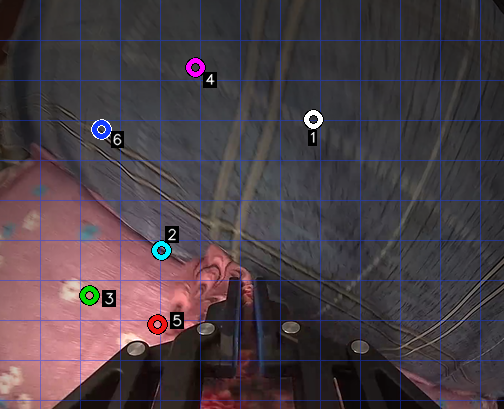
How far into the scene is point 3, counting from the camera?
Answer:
14.4 centimetres.
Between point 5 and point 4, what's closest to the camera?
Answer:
Point 4.
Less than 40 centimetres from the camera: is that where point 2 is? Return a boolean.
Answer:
True
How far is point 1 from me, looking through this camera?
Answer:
7.8 centimetres.
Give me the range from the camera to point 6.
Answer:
13.6 centimetres.
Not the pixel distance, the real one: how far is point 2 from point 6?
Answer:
11.6 centimetres.
